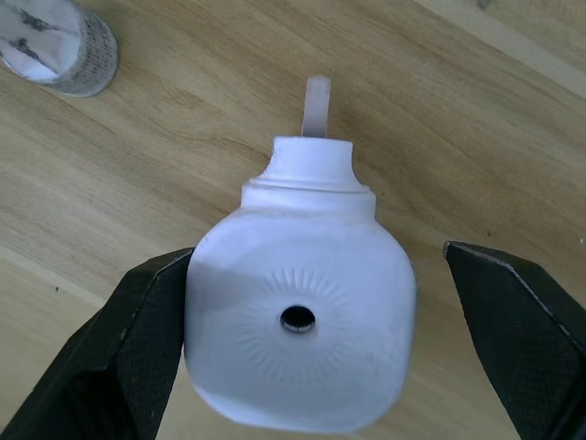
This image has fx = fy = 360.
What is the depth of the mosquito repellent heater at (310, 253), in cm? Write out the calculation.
Physical size ≈ 5.0 cm
Edge pixels: (196, 248), (408, 259)
Apparent size = √((408 - 196)² + (259 - 248)²) = 212 px
Distance = focal length · physical size / apparent size = 360 · 5.0 / 212 = 8.5 cm
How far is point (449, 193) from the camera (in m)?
0.114
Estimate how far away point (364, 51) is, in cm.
10.9
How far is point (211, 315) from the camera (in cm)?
8.1
